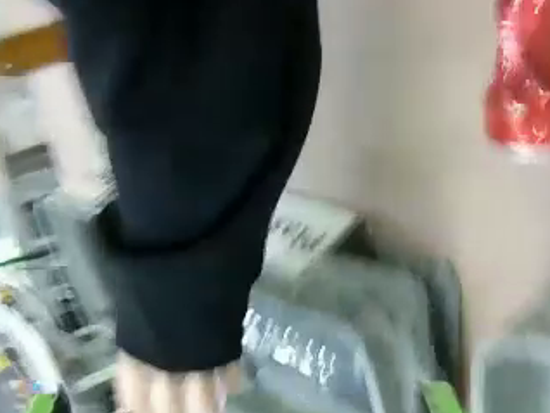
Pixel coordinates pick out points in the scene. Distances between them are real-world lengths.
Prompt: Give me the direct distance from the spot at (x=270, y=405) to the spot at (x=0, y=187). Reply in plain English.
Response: Roughly 73.7 inches.

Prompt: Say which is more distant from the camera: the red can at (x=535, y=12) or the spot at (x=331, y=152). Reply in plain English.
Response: The spot at (x=331, y=152), by depth.

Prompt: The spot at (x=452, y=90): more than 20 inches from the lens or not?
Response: nope

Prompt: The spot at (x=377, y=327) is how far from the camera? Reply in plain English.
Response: 15.2 inches or so.

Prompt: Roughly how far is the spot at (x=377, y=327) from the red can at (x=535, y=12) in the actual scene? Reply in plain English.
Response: It comes to 8.4 inches.

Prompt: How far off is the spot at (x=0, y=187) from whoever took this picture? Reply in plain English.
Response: Somewhere near 86.2 inches.

